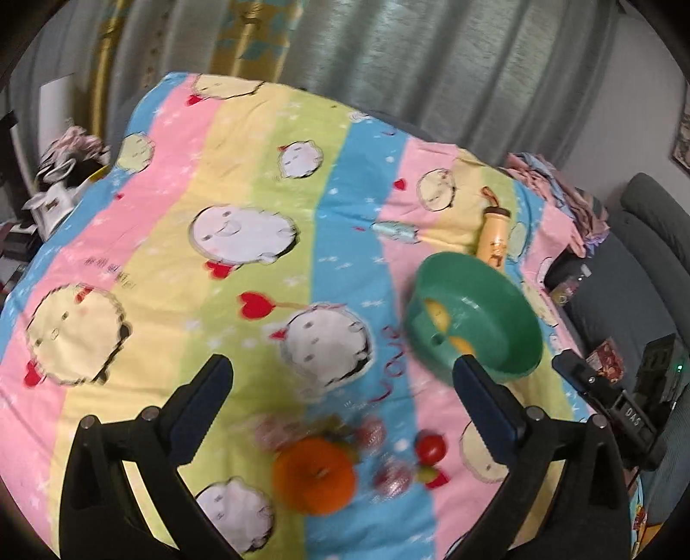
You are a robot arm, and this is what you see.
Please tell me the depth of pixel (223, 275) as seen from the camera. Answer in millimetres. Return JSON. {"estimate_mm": 302}
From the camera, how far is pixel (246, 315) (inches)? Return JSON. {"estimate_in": 10.8}
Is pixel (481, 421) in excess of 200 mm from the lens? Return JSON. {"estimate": false}
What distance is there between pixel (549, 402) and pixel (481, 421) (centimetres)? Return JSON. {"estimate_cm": 40.0}
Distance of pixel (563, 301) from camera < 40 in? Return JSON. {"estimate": true}
